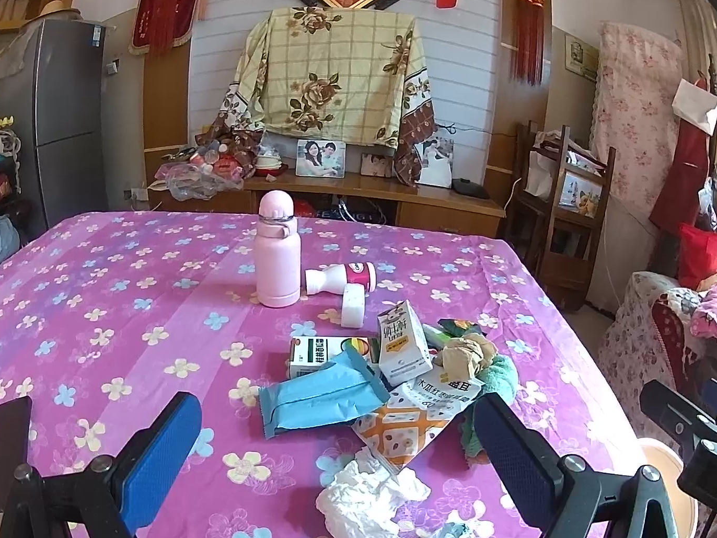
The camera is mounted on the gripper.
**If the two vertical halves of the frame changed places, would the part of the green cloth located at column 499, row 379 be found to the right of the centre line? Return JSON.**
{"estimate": "no"}

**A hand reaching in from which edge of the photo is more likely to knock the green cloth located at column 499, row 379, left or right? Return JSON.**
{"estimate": "right"}

